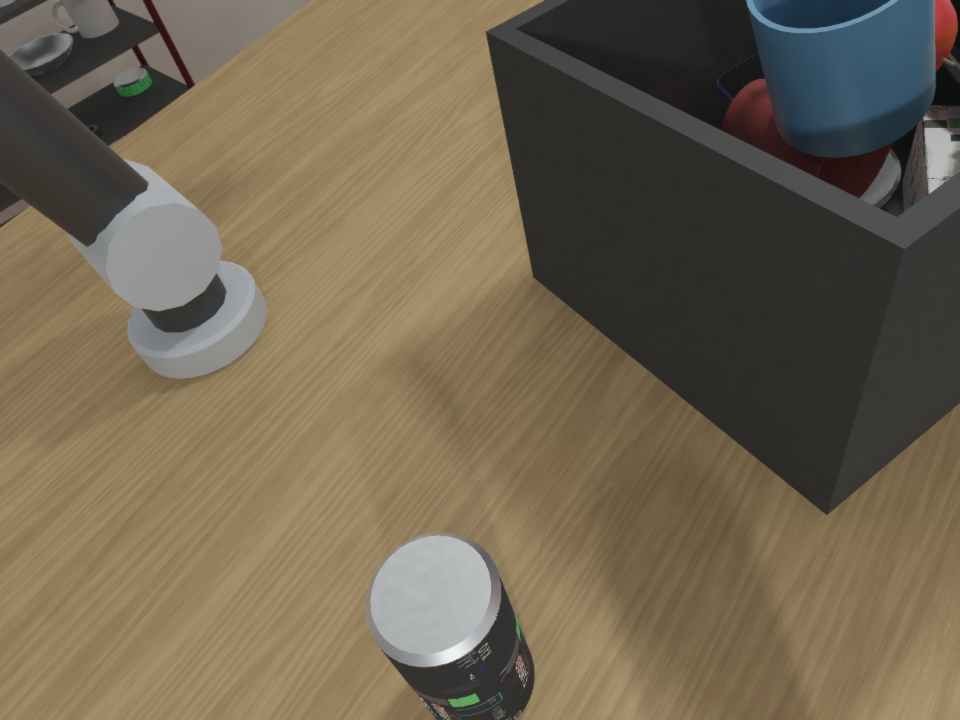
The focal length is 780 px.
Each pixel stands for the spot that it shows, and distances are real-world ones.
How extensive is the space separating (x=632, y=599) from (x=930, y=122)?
41.8 cm

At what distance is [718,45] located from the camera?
0.610m

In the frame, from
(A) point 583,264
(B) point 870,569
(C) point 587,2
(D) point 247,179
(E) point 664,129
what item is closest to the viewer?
(E) point 664,129

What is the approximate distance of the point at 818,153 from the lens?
460mm

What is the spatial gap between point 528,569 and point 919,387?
0.252 meters

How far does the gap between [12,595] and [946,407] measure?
2.133 ft

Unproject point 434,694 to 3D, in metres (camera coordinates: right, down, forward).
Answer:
(-0.022, 0.162, 0.377)

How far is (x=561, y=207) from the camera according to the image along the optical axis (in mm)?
546

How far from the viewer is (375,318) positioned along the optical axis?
66.8 cm

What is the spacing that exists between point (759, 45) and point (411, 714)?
42.5 cm

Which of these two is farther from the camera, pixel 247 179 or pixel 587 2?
pixel 247 179

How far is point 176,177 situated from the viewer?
2.882 ft

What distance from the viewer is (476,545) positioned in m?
0.377

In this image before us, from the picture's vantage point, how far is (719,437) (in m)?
0.528

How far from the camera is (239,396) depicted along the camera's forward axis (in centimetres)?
63.9

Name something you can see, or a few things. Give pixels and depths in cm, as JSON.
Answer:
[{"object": "can", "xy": [451, 628], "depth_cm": 35.0}]

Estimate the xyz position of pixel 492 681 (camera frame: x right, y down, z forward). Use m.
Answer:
(0.006, 0.158, 0.381)

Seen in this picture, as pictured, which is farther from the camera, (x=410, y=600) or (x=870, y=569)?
(x=870, y=569)
